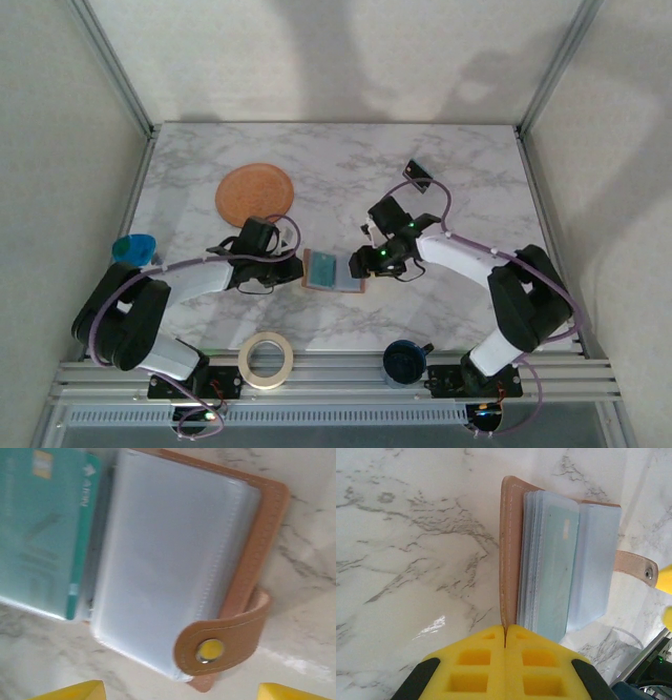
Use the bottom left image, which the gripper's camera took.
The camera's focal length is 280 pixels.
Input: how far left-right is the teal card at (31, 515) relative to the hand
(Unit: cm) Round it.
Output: 7 left
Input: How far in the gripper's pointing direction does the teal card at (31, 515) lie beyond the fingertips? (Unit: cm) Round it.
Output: 7
